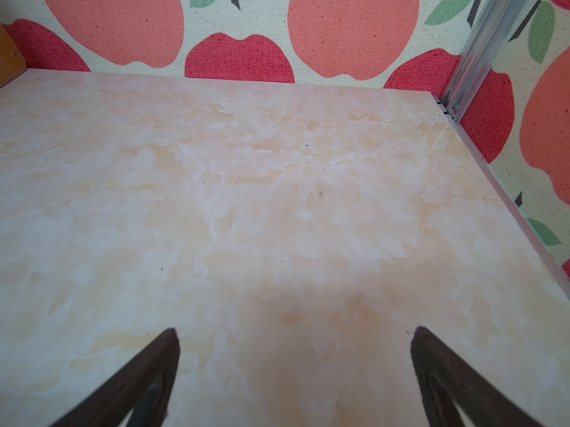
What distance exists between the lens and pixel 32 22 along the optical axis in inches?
14.13

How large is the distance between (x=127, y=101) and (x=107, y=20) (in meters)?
0.14

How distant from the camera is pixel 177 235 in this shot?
205mm

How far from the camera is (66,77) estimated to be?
0.36 meters

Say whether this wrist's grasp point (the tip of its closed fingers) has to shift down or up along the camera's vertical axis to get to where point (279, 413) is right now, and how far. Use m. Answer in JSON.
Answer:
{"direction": "down", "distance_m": 0.057}

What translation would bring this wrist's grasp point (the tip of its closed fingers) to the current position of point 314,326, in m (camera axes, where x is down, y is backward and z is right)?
(0.024, -0.069, 0.016)

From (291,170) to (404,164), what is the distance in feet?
0.43

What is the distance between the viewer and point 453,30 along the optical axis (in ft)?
1.15

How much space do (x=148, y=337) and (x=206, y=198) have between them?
0.11 m

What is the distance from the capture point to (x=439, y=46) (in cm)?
36.6

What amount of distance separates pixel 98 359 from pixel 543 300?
1.038ft

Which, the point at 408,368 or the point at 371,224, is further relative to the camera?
the point at 371,224

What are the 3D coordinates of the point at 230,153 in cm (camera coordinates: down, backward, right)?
(-6.4, -27.0, -6.0)

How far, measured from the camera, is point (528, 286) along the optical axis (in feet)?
0.61

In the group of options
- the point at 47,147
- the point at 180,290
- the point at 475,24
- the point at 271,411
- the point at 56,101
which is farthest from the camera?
the point at 475,24

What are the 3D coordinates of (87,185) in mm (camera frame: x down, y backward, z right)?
(-25, -232, -186)

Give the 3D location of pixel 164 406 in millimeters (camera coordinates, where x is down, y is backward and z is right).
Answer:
(66, -91, -44)

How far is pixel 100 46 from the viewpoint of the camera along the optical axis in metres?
0.38

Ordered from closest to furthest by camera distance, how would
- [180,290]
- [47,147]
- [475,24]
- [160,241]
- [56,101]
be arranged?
[180,290], [160,241], [47,147], [56,101], [475,24]

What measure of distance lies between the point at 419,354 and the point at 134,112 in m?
0.37

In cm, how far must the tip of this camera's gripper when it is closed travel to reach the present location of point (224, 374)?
7.8

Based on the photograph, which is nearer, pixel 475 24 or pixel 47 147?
pixel 47 147

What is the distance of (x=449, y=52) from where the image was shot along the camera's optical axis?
0.37 meters

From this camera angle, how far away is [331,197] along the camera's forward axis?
0.776 ft

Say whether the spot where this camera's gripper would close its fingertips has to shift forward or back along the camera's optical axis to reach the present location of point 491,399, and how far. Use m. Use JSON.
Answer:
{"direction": "back", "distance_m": 0.031}

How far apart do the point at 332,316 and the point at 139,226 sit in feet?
0.57

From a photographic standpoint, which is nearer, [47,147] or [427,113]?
[47,147]
